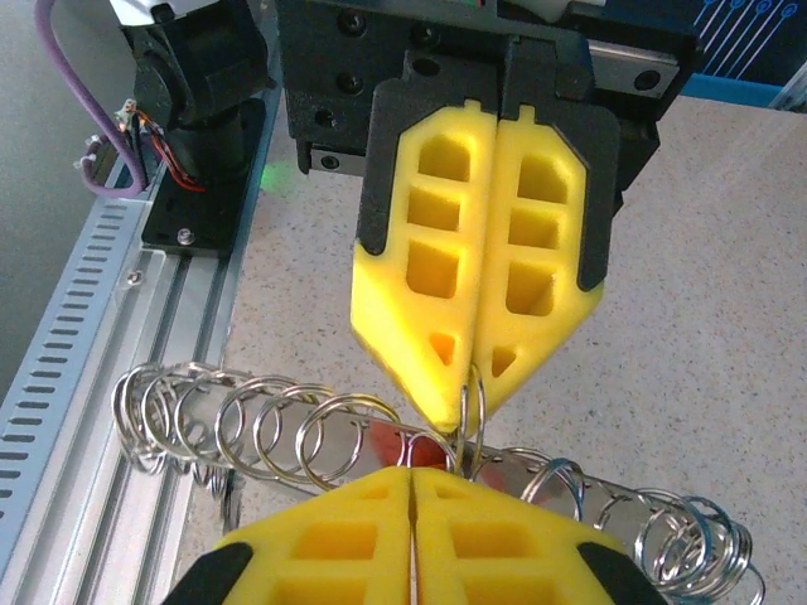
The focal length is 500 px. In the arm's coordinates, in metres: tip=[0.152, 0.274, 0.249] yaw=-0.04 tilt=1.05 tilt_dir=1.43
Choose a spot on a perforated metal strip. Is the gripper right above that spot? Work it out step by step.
Perforated metal strip: pixel (40, 393)
Where the gripper would land: (340, 587)
Gap right in the image ≈ -0.205 m
Gap up in the image ≈ 0.110 m
Image right, in the arm's axes = (cos(yaw), sin(yaw)) = (cos(-0.04), sin(-0.04)) = (0.999, -0.040)
Image up, in the arm's axes = (-sin(yaw), cos(yaw)) = (0.040, 0.999)
Move = gap right * image right + gap up * image up = -0.205 * (0.999, -0.040) + 0.110 * (0.040, 0.999) = (-0.200, 0.118) m
Goal = tip + move = (0.152, 0.274) + (-0.200, 0.118) = (-0.048, 0.392) m
Distance to move = sqrt((-0.200)^2 + 0.118^2) = 0.232 m
Lined up (within 0.02 m)? 0.232 >= 0.02, so no
